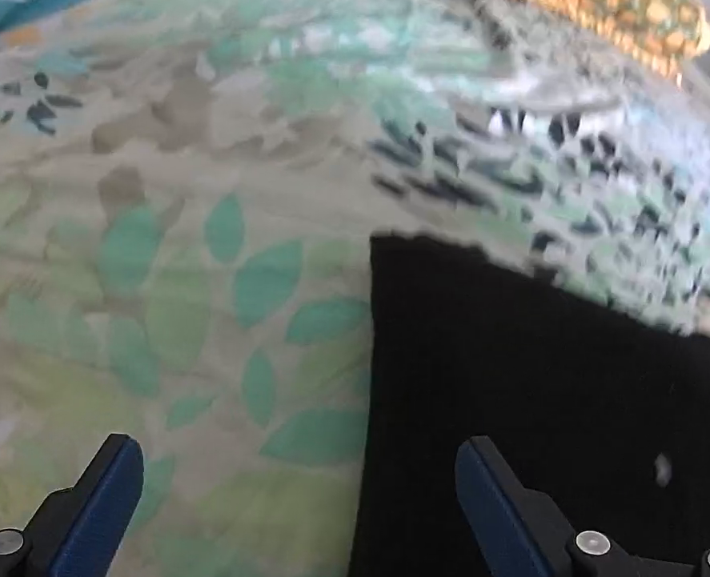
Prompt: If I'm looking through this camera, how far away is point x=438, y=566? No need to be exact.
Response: ~17cm

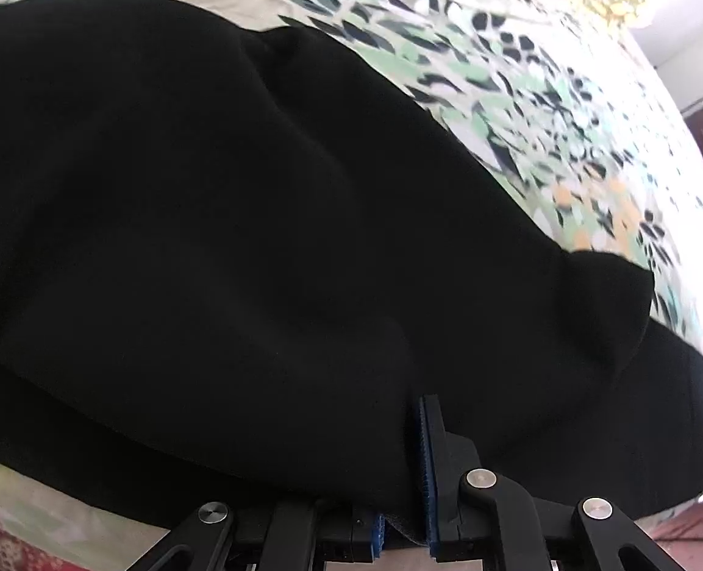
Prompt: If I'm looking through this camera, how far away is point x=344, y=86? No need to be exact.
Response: ~18cm

